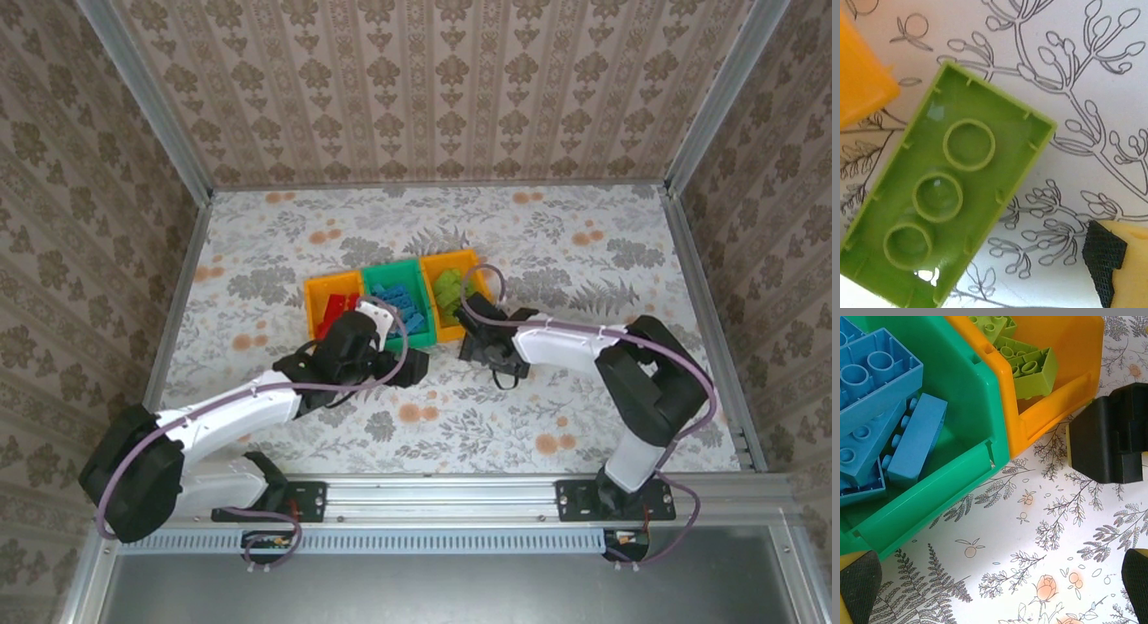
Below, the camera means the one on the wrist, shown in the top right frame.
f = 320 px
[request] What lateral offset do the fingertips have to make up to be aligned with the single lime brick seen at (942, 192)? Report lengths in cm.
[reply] left: 0.3 cm
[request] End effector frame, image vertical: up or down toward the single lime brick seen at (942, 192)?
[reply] up
